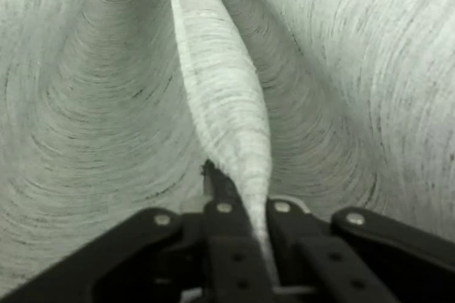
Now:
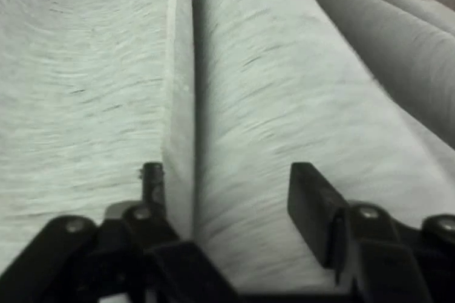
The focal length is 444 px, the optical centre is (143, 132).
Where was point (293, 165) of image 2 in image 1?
moved
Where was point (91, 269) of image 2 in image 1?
on the gripper
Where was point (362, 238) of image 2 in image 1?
on the gripper
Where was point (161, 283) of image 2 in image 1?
on the gripper
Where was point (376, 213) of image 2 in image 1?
on the gripper
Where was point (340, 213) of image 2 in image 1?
on the gripper
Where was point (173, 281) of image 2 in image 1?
on the gripper
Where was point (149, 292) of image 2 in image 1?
on the gripper
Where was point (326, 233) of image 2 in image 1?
on the gripper
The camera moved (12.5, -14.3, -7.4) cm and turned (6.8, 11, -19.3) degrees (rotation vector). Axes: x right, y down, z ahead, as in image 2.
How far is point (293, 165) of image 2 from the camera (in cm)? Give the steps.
Match in image 1: it moved, so can't triangulate
Depth ≈ 16.5 cm
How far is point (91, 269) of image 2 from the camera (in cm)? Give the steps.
Match in image 1: it moves with the camera, so can't triangulate
Depth ≈ 11.5 cm
